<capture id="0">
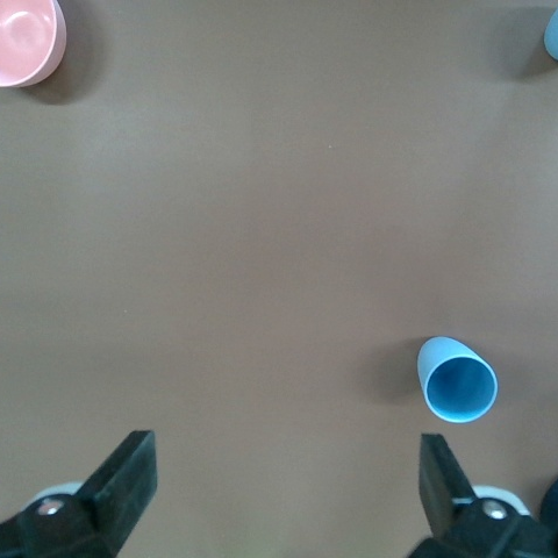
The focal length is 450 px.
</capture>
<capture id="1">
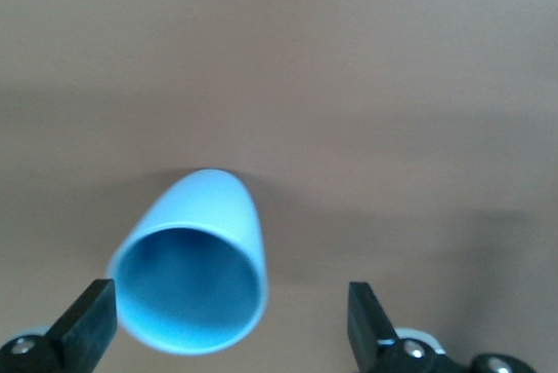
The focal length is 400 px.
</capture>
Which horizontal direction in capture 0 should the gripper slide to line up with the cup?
right
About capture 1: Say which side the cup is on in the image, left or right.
left
